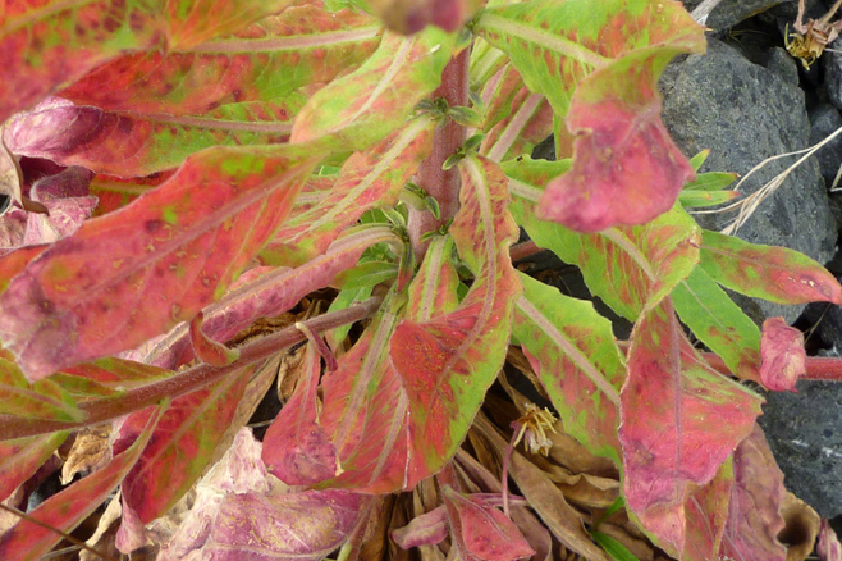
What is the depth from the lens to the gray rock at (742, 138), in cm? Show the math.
Edges: (689, 56), (795, 320)
Actual size across the view ~ 12.3 cm
Size in pixels = sqrt((795 - 689)**2 + (320 - 56)**2) = 284 px
Focal length ~ 1010 px
Depth = focal length * actual size / size in pixels = 1010 * 12.3 / 284 = 43.7 cm
